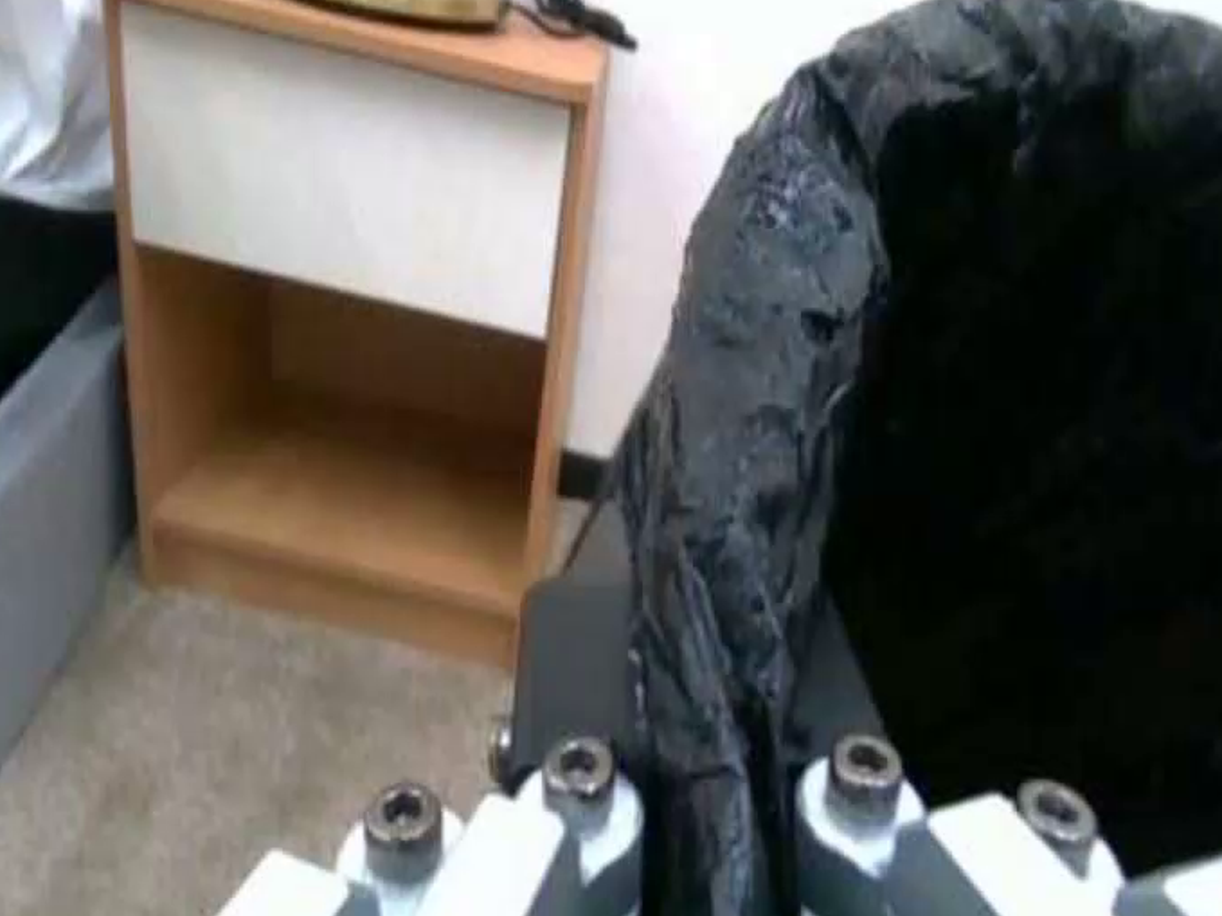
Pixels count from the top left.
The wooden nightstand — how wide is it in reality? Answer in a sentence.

The wooden nightstand is roughly 0.404 m across.

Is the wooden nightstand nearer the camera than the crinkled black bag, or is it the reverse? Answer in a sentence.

Of the wooden nightstand and the crinkled black bag, nearest the camera position is the crinkled black bag.

